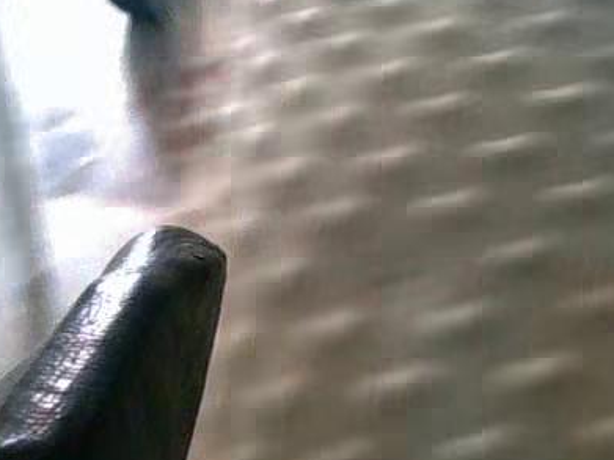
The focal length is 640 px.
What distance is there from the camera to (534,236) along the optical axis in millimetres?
118

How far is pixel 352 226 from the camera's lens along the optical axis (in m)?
0.13

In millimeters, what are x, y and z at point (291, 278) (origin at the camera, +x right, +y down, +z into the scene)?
(-3, 10, 127)

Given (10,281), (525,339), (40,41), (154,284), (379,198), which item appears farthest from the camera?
(40,41)

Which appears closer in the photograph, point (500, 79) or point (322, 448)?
point (322, 448)

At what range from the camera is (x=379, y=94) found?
0.473ft

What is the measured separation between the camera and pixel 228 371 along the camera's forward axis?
0.12 m

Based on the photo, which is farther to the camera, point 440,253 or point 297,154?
point 297,154

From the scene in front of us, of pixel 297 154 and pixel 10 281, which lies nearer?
pixel 297 154

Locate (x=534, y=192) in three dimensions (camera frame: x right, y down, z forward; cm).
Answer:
(4.6, -0.7, 12.3)

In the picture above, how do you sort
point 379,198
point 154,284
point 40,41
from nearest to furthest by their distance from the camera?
1. point 154,284
2. point 379,198
3. point 40,41

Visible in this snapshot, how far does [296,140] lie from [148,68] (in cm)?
78.5

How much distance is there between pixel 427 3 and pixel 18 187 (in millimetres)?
728

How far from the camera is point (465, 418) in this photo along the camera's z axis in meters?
0.10

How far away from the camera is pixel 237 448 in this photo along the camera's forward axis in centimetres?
11.5

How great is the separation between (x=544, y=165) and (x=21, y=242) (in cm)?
71.0

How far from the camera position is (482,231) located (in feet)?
0.40

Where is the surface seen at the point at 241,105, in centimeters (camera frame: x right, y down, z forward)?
(-1.6, -3.0, 16.1)

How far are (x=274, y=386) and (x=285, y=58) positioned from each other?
0.273 feet

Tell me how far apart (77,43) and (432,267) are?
0.92m

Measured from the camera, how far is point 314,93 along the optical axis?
15.0cm

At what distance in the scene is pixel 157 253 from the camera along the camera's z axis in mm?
90

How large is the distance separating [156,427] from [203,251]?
0.03m
